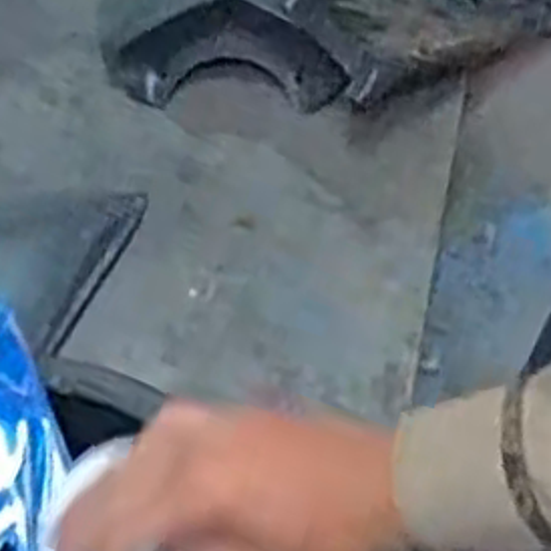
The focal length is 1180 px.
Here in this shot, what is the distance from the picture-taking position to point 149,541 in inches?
19.52

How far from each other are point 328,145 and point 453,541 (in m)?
0.565

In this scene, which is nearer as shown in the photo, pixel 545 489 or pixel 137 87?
pixel 545 489

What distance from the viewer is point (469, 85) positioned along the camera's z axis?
40.53 inches

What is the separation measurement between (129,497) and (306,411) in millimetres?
387

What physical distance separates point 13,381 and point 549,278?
510mm

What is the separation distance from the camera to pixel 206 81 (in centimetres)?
104.4

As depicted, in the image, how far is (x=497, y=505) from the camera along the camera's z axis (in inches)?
18.49

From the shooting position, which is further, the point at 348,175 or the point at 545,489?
the point at 348,175

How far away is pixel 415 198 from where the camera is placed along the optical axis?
98.0cm

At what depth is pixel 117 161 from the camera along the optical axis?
1033 millimetres

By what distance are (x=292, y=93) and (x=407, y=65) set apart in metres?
0.102

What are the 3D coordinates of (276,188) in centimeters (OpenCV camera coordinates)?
(0.1, -7.3, 98.8)

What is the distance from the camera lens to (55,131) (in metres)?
1.065

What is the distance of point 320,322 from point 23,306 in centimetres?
23.1

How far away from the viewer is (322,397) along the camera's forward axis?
0.894 metres

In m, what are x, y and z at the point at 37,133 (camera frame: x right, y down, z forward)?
(-0.215, -0.128, 1.072)

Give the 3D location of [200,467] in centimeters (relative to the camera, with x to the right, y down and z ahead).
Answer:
(-3.1, 7.9, 48.6)

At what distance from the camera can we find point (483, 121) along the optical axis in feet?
3.357

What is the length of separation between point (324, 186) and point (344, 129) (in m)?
0.054
